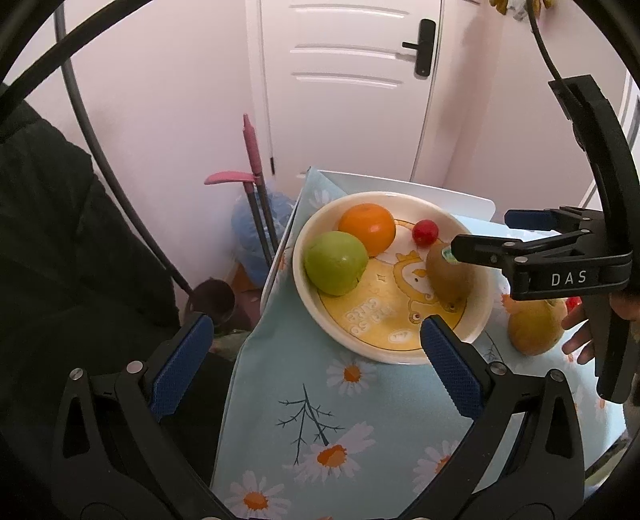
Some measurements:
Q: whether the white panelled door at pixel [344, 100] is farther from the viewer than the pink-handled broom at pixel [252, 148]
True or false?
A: true
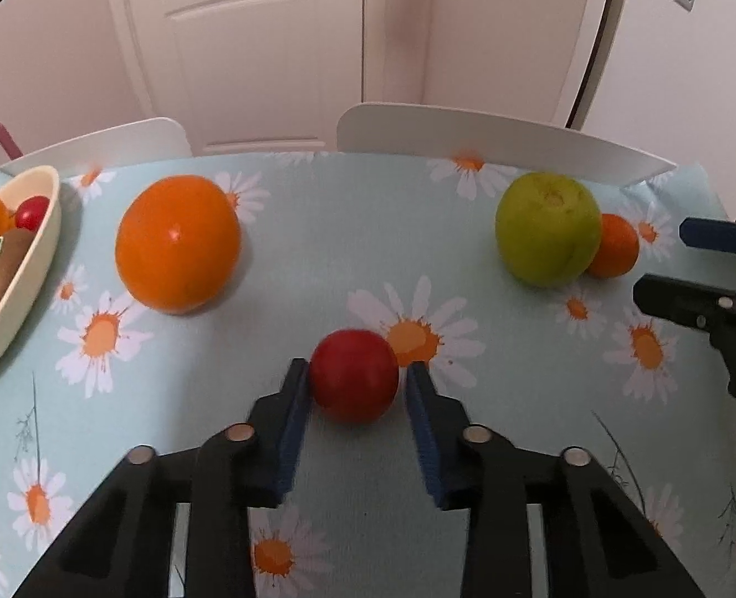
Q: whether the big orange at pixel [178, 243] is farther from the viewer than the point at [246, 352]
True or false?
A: false
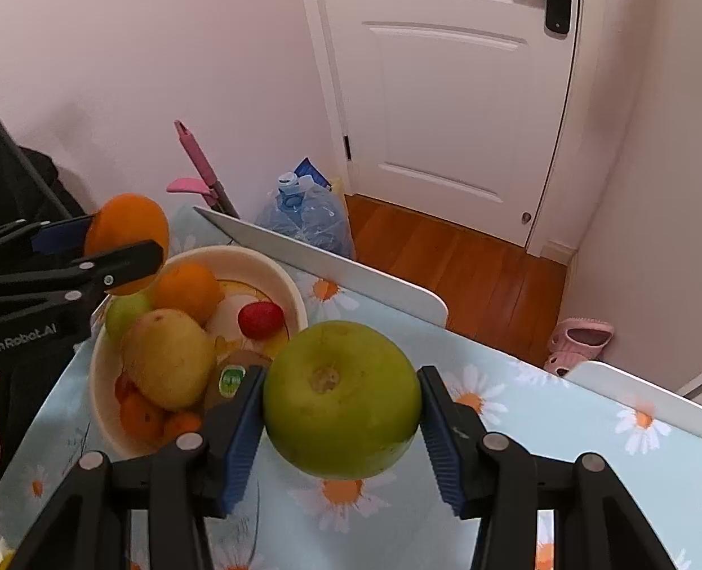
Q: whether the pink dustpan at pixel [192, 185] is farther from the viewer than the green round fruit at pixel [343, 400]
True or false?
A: true
